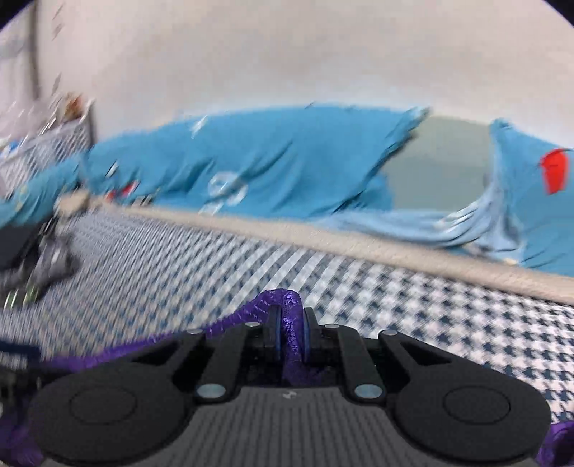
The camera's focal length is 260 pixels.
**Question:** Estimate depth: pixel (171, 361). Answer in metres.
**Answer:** 0.065 m from the camera.

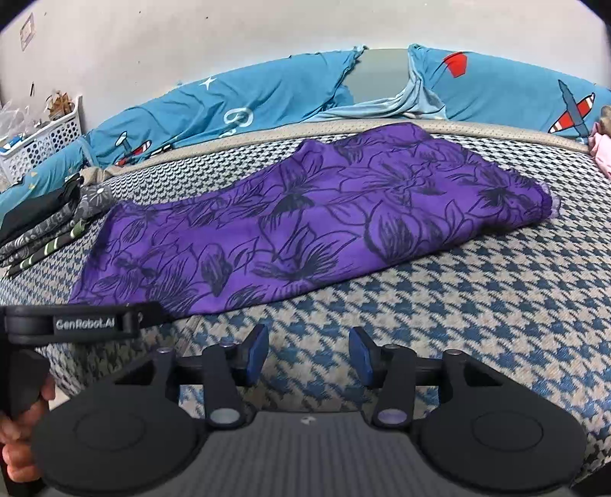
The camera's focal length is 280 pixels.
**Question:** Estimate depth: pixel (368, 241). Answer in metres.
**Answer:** 0.214 m from the camera.

